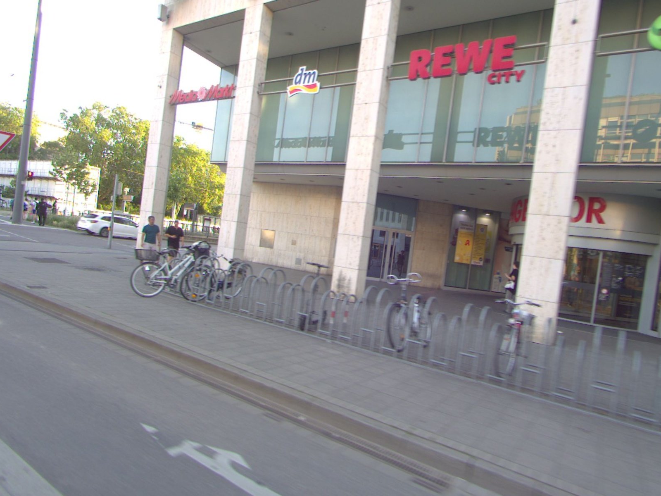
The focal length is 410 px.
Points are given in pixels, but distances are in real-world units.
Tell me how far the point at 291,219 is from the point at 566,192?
46.7 ft

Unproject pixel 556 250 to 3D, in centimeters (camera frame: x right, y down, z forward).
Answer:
(492, 5, 862)

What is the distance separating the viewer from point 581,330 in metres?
11.2

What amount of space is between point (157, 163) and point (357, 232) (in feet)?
33.4

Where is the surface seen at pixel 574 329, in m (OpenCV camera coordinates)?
(7.01, 2.25, 11.27)

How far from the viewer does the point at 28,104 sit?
26.1 metres

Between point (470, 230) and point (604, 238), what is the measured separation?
788cm

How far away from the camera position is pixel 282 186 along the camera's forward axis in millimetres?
21307

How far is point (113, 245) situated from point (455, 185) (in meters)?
19.0

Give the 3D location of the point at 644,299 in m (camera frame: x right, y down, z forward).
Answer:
(10.04, 1.60, 12.47)

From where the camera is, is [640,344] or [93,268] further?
[93,268]

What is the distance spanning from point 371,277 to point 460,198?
7.26 meters

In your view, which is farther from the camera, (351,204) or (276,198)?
(276,198)

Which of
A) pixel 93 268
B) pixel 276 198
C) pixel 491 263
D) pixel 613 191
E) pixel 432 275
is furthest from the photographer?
pixel 491 263

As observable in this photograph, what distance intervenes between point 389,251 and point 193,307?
1288 centimetres

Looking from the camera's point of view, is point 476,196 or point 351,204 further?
point 476,196

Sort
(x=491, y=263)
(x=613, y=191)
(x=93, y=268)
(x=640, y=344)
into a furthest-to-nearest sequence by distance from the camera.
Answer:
(x=491, y=263)
(x=93, y=268)
(x=613, y=191)
(x=640, y=344)

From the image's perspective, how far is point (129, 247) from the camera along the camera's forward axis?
79.1 ft

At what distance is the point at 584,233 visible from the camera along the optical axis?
42.1ft

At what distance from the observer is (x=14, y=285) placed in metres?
8.09

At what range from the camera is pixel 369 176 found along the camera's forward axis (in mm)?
11446

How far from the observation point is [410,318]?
6.63 m

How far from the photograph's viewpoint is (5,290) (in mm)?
8047
